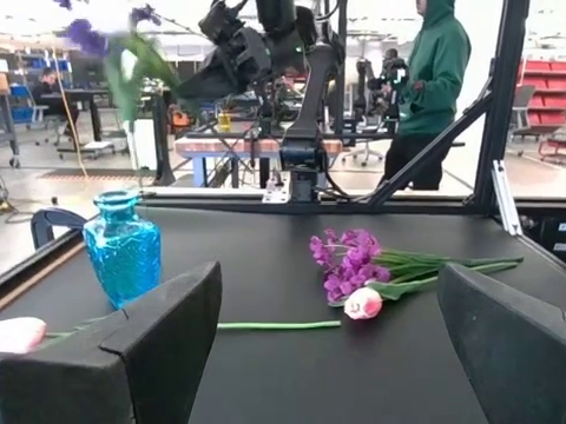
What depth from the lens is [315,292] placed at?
18.21 inches

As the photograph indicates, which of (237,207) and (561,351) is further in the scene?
(237,207)

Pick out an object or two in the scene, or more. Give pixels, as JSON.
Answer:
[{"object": "green hoodie", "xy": [438, 59]}]

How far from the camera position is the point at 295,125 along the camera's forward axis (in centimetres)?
72.5

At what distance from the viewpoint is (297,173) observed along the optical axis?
74.6 centimetres

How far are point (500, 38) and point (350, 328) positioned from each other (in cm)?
59.4

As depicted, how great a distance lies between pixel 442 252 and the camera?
22.48 inches

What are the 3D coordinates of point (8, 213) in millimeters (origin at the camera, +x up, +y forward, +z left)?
(-17, 3432, 2403)

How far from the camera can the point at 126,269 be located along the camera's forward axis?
42.7 centimetres

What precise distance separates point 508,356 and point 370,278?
0.387 meters

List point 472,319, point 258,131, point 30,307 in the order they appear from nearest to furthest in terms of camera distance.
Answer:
point 472,319
point 30,307
point 258,131

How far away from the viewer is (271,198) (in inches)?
30.39

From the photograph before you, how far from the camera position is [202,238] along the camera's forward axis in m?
0.626

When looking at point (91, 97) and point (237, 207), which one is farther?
point (91, 97)

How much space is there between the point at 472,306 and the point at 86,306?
457mm

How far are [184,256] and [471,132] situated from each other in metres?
0.565

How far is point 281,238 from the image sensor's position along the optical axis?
0.625 meters

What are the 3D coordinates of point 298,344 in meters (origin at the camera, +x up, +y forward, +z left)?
(-0.130, 0.372, -0.016)
